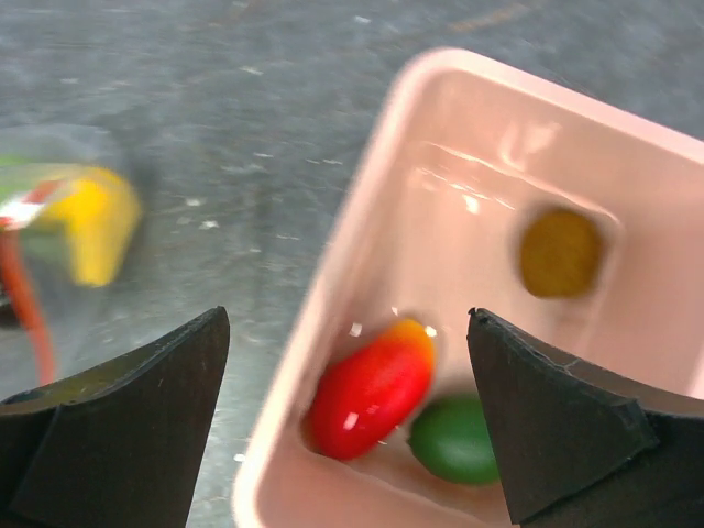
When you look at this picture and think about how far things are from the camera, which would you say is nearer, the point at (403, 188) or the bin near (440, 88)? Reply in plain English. The bin near (440, 88), it seems.
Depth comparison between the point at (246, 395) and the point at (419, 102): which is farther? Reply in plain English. The point at (246, 395) is deeper.
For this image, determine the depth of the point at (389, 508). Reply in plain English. 30 centimeters.
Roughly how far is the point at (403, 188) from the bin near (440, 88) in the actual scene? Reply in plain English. Best guess: 13 centimeters.
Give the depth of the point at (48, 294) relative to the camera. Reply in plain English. I'd estimate 37 centimeters.
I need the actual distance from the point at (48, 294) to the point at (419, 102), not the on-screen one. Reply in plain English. About 35 centimeters, straight-line.
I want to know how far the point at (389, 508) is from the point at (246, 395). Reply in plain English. It's about 15 centimeters.
